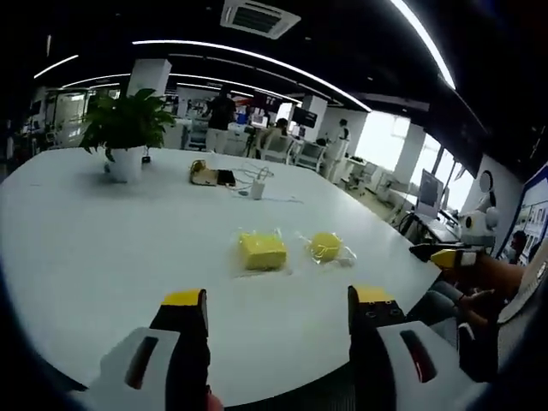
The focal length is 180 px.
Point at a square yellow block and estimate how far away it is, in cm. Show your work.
Position in the image: (263, 250)
Opposite edges: (241, 251), (285, 251)
Apparent size = 285 − 241 = 44 px
Real size ≈ 9.1 cm
Depth = focal length × real size ÷ apparent size = 180 × 9.1 ÷ 44 = 37.2 cm
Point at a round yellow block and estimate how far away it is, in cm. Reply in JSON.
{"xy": [326, 243], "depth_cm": 44.1}
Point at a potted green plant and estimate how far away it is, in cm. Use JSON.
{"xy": [134, 126], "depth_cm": 39.1}
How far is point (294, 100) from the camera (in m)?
6.352
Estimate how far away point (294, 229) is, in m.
0.536
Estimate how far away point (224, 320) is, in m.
0.229
